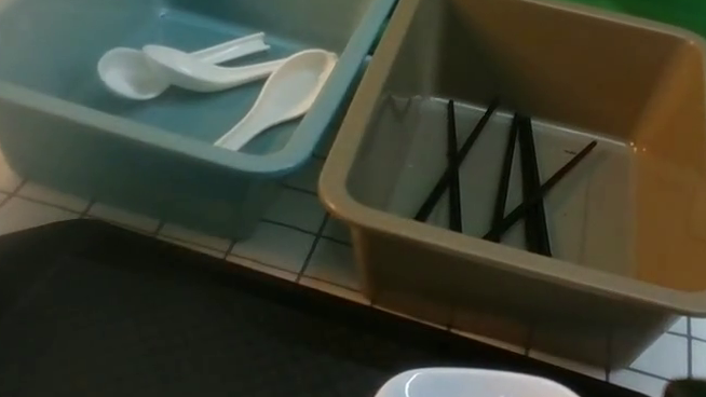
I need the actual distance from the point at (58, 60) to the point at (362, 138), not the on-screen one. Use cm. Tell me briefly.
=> Just about 24.8 centimeters.
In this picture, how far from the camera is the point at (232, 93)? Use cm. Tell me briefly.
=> Roughly 74.2 centimeters from the viewpoint.
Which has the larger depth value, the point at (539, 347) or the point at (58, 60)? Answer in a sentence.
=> The point at (58, 60) lies farther out.
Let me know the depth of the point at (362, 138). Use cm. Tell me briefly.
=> About 56.9 centimeters from the camera.
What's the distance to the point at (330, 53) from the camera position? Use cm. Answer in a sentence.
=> It's roughly 73.0 centimeters from the lens.
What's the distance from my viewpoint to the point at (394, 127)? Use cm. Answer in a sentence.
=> It's roughly 68.1 centimeters from the lens.
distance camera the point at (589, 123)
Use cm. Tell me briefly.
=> Looks like 76.5 centimeters.
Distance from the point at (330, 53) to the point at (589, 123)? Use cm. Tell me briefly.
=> approx 21.2 centimeters
